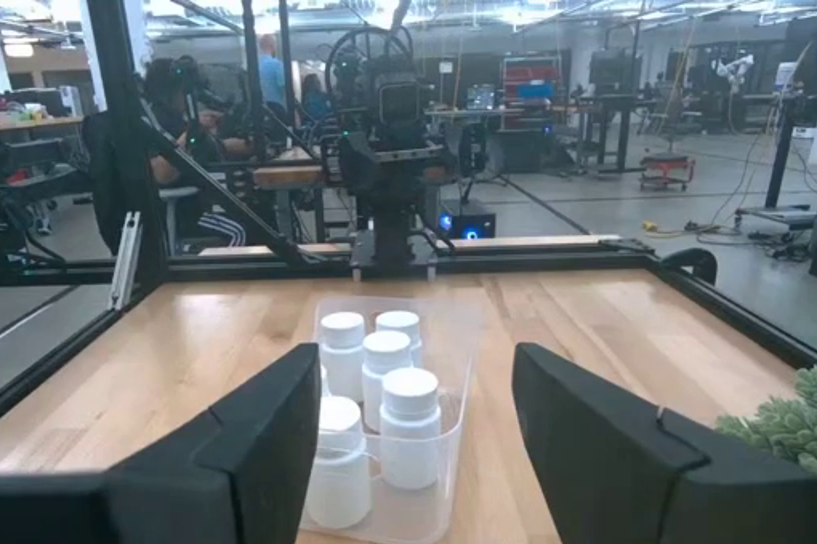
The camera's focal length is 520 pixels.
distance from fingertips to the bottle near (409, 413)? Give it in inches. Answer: 8.6 in
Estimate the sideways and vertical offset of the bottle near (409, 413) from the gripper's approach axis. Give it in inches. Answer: 0.4 in to the right, 5.1 in down
